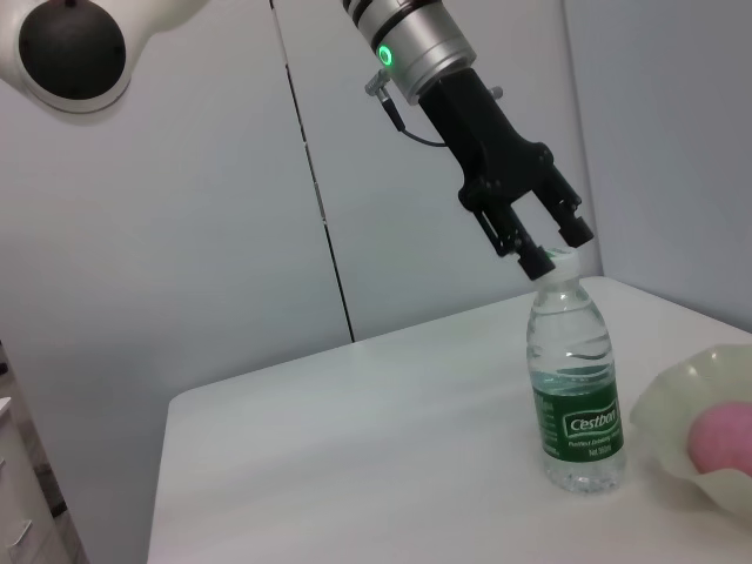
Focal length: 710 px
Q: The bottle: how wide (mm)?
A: The bottle: about 57 mm.
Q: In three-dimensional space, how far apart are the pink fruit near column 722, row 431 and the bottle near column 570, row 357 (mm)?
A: The distance is about 104 mm.
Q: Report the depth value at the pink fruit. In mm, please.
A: 462 mm, roughly.
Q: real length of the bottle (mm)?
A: Around 181 mm, longest side.
